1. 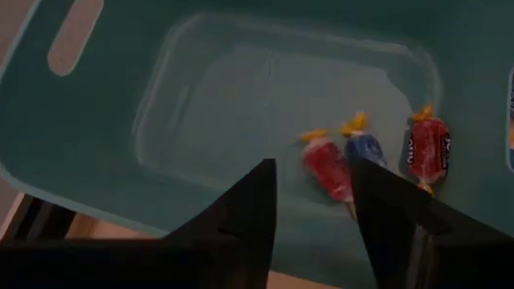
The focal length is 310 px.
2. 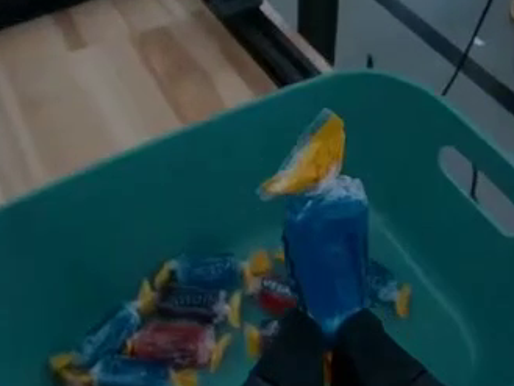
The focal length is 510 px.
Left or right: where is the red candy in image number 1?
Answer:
Right
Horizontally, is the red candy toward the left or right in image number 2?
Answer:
Left
